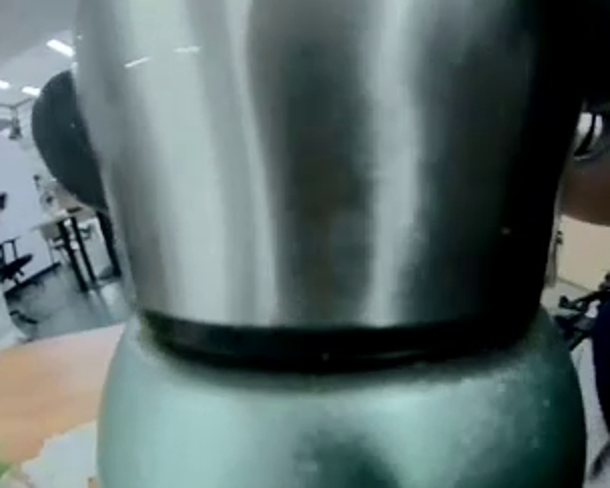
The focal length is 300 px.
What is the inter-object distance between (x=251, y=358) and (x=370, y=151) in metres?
0.057

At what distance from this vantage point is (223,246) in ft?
0.240

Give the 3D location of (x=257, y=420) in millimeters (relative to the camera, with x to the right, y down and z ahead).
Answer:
(-11, 38, 58)

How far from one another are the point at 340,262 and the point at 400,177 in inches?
0.89

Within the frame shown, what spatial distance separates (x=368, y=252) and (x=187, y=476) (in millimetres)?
68

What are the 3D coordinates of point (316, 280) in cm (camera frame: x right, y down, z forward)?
(0.2, 0.8, 7.0)

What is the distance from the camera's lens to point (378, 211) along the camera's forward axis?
67 mm

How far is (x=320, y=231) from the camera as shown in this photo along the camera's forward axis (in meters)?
0.068

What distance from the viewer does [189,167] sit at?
71mm

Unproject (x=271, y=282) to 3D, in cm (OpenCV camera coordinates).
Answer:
(-0.8, 0.9, 7.2)

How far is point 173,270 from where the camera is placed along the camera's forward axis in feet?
0.259

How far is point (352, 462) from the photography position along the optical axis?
52 millimetres

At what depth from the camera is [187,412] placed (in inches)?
2.48

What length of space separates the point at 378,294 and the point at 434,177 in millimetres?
29

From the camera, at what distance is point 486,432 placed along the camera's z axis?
5.4 centimetres

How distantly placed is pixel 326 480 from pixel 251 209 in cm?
6.2

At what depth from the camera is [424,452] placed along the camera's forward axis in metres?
0.052

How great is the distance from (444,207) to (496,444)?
0.059 metres
